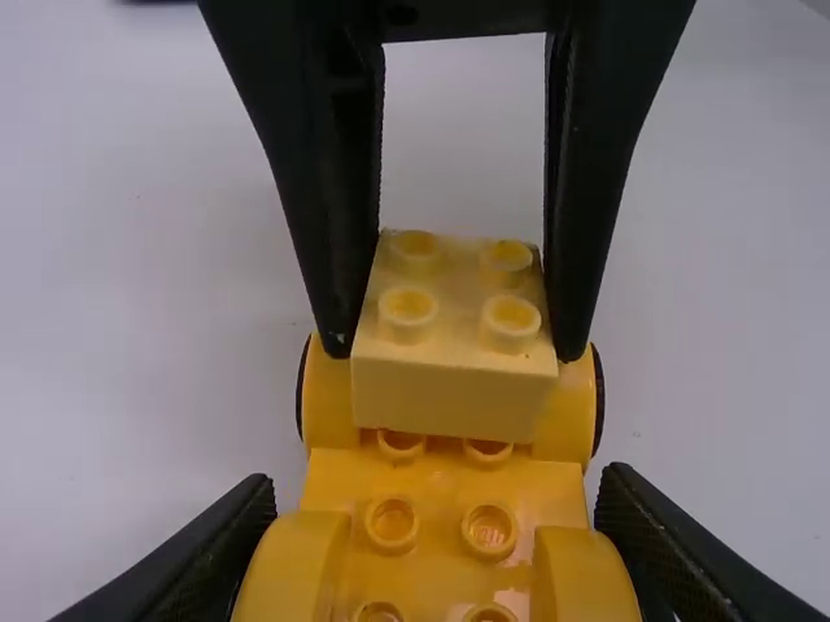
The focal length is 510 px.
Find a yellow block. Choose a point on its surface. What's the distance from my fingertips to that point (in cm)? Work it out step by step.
Where the fingertips would meet: pixel (428, 499), depth ~ 9.5 cm
Yellow block: pixel (454, 357), depth ~ 7.9 cm
Ahead = object depth - fingertip depth = 7.9 - 9.5 = -1.6 cm
Right of the fingertips ~ 0.4 cm
Down from the fingertips ~ -2.8 cm
Distance = sqrt(ahead**2 + right**2 + down**2) = sqrt((-1.6)**2 + 0.4**2 + (-2.8)**2) = 3.2 cm
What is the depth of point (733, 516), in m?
0.11
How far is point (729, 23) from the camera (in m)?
0.31
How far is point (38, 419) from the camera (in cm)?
12.4
